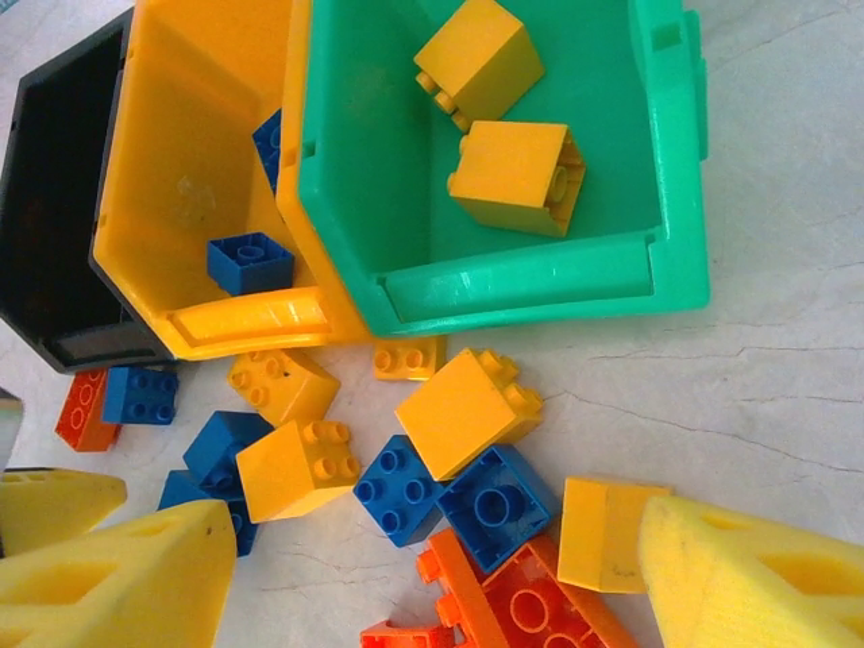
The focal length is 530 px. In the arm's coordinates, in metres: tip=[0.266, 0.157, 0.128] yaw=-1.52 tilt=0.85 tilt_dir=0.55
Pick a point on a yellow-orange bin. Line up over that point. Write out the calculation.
Yellow-orange bin: pixel (176, 176)
Where the gripper would land: (565, 500)
Gap right in the picture: about -0.179 m
Gap up in the picture: about 0.154 m
Picture right, in the arm's axes = (cos(yaw), sin(yaw)) = (cos(-1.52), sin(-1.52)) = (0.051, -0.999)
Picture up, in the arm's axes = (-sin(yaw), cos(yaw)) = (0.999, 0.051)
Move = gap right * picture right + gap up * picture up = -0.179 * (0.051, -0.999) + 0.154 * (0.999, 0.051) = (0.145, 0.187) m
Goal = tip + move = (0.266, 0.157) + (0.145, 0.187) = (0.411, 0.344) m
Distance to move = sqrt(0.145^2 + 0.187^2) = 0.237 m
Lined up already (within 0.02 m)? 0.237 >= 0.02, so no
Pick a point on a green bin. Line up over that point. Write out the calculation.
Green bin: pixel (540, 290)
Where the gripper would land: (565, 500)
Gap right in the picture: about -0.001 m
Gap up in the picture: about 0.066 m
Picture right, in the arm's axes = (cos(yaw), sin(yaw)) = (cos(-1.52), sin(-1.52)) = (0.051, -0.999)
Picture up, in the arm's axes = (-sin(yaw), cos(yaw)) = (0.999, 0.051)
Move = gap right * picture right + gap up * picture up = -0.001 * (0.051, -0.999) + 0.066 * (0.999, 0.051) = (0.066, 0.004) m
Goal = tip + move = (0.266, 0.157) + (0.066, 0.004) = (0.332, 0.161) m
Distance to move = sqrt(0.066^2 + 0.004^2) = 0.066 m
Lined up already (within 0.02 m)? 0.066 >= 0.02, so no
